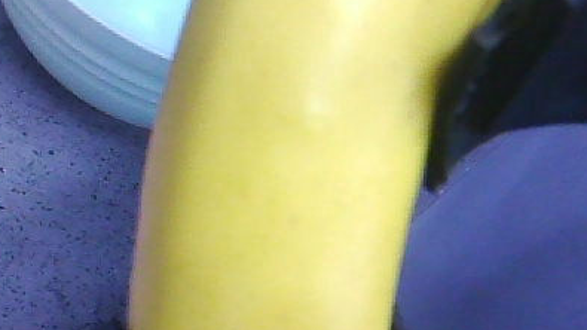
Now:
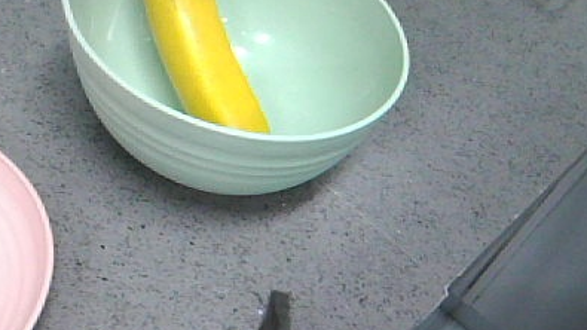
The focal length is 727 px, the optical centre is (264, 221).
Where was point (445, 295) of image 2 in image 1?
hidden
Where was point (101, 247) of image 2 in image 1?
[0, 170]
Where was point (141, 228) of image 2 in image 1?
[49, 154]
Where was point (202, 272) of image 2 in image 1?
[116, 213]
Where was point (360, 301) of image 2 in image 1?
hidden
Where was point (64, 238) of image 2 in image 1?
out of view
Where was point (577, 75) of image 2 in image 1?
hidden
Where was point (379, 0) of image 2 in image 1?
out of view
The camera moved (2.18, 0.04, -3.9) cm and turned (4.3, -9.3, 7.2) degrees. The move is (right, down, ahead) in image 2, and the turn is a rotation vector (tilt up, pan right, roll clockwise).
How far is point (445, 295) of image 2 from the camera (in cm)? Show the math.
Same point in image 1: hidden, so can't triangulate
Depth ≈ 44.7 cm
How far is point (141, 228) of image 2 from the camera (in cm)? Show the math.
Same point in image 1: (49, 154)
Lens distortion: small
Without the rotation = (49, 154) rotated by (-4.3, 9.3, -7.2) degrees = (170, 229)
Shift in x = 170 - 141 = 29 px
Pixels from centre = 170 - 264 = -94 px
Depth = (focal length * move right - pixels from centre * move ahead) / shift = (727 * 2.18 - (-94) * (-3.9)) / 29 = (1584.86 - 366.6) / 29 = 1218.26 / 29 = 42.0 cm
